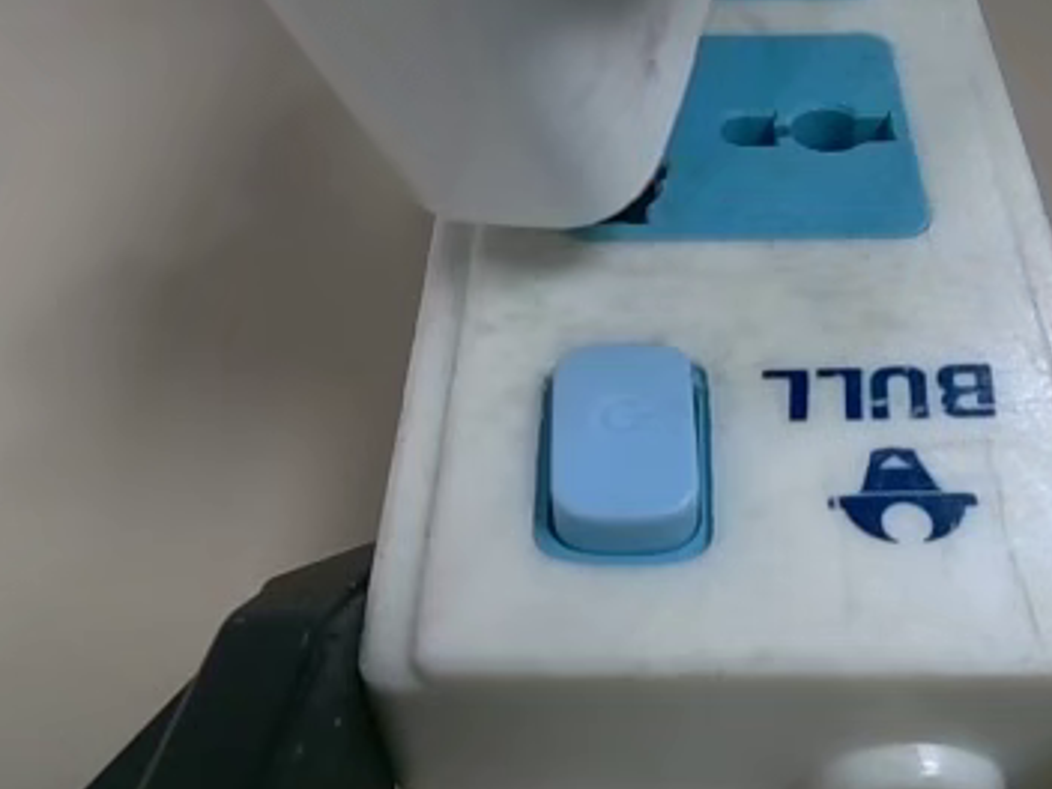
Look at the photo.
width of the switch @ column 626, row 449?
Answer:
~1.2 cm.
